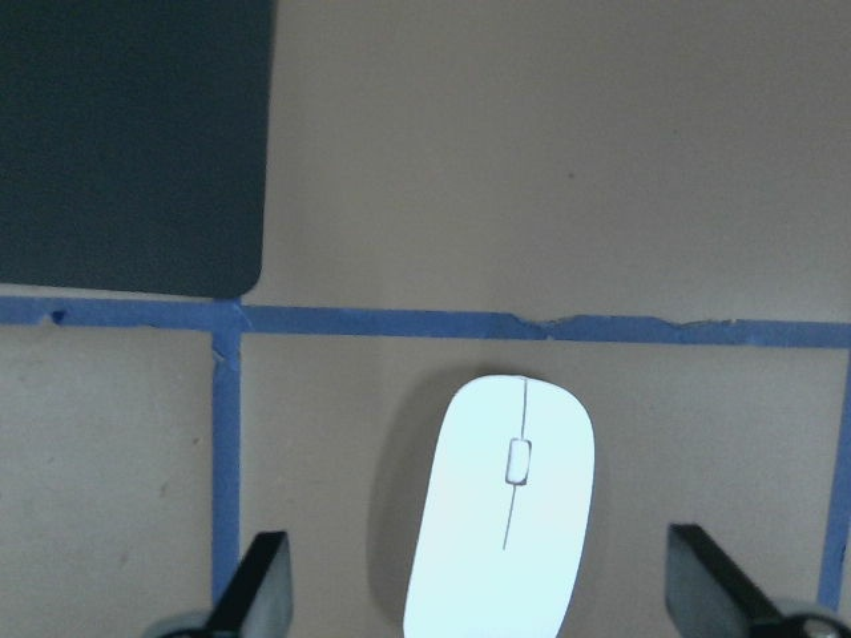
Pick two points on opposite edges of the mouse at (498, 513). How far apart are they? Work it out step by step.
Real size ~ 5.7 cm
Edges: (426, 499), (585, 531)
Size in the image = sqrt((585 - 426)**2 + (531 - 499)**2) = 162 px
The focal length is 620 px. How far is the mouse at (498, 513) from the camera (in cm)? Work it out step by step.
Distance from the camera = focal length * real size / size in the image = 620 * 5.7 / 162 = 21.8 cm
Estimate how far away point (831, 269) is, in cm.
22.9
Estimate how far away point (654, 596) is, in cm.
24.4
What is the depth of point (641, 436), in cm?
23.4
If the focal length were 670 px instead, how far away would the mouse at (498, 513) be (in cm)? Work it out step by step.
Distance from the camera = focal length * real size / size in the image = 670 * 5.7 / 162 = 23.6 cm
